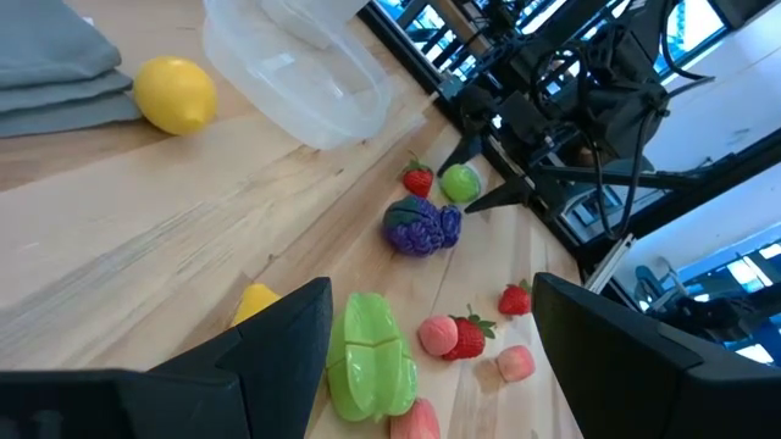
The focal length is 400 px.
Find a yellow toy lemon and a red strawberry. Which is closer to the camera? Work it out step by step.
Yellow toy lemon: pixel (175, 93), depth ≈ 22.1 cm
Red strawberry: pixel (472, 327), depth ≈ 31.3 cm
Comparison: 22.1 < 31.3
Closer: yellow toy lemon
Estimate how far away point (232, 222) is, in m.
0.241
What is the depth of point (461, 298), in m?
0.380
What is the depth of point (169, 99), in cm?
22.1
